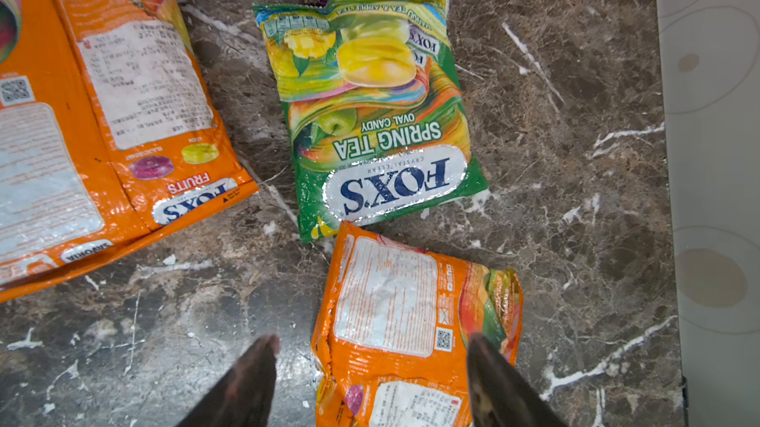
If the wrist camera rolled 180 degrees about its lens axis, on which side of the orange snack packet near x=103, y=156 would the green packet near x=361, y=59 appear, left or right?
Left.
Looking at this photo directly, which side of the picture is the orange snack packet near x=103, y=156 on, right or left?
Left.
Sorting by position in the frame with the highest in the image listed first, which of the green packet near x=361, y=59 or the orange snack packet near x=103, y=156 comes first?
The green packet.
